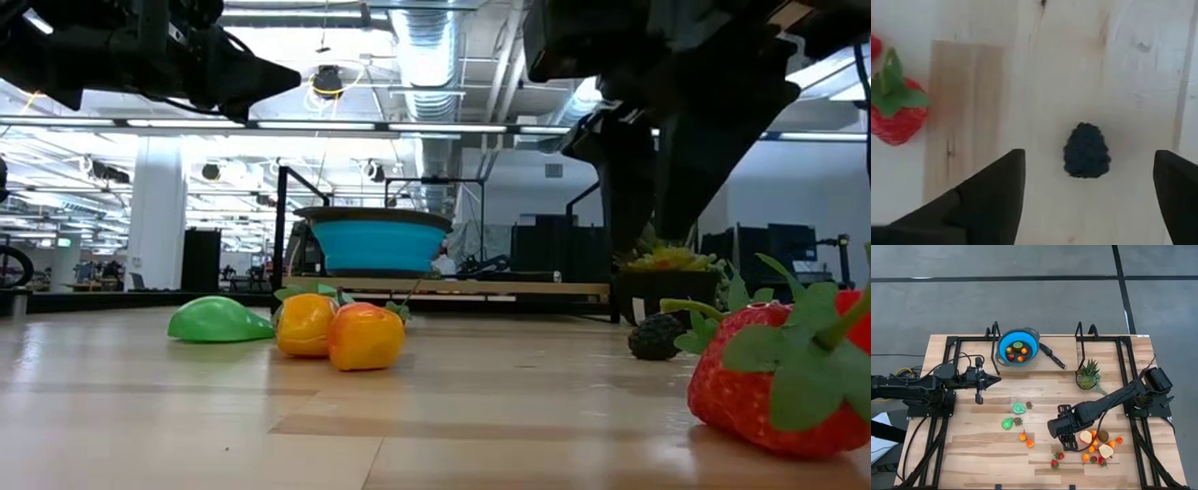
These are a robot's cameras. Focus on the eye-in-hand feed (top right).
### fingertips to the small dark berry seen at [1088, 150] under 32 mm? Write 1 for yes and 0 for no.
0

